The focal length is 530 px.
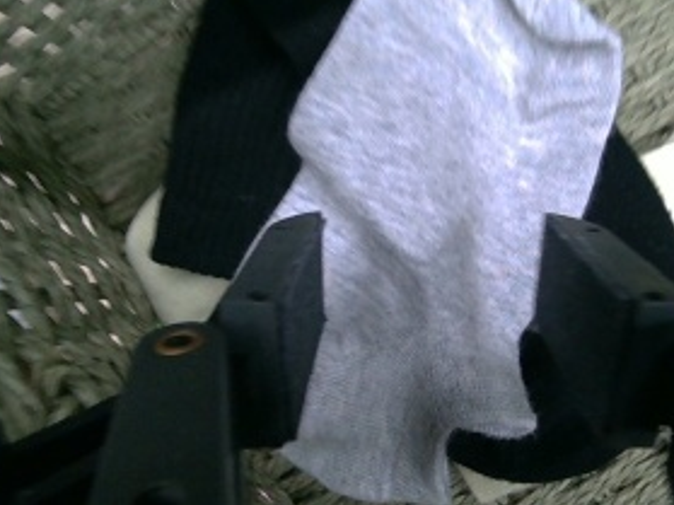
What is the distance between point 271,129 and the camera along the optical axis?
0.439 ft

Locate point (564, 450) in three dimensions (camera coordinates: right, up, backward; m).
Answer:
(0.057, -0.050, -0.126)

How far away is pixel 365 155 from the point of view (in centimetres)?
11.2

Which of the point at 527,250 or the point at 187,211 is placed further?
the point at 187,211

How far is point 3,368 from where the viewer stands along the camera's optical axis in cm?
9.8

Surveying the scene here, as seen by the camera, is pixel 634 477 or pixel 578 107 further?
pixel 634 477

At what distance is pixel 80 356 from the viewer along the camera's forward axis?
0.379 feet

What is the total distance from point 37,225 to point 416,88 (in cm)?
9.4

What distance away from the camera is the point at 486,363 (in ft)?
0.38

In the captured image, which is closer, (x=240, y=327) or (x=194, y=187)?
(x=240, y=327)

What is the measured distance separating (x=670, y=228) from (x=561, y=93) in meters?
0.04

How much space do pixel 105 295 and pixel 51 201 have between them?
2.9cm

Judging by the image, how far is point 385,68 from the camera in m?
0.11

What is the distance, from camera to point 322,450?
5.04 inches

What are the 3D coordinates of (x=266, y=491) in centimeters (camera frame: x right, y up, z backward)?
(-2.0, -7.1, -15.8)

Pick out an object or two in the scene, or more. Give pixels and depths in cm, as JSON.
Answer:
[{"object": "grey sock", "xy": [455, 148], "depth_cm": 11.3}, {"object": "black sock", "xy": [223, 122], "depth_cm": 13.7}]

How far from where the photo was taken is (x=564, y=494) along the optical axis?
0.512 ft

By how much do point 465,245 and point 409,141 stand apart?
0.03 m
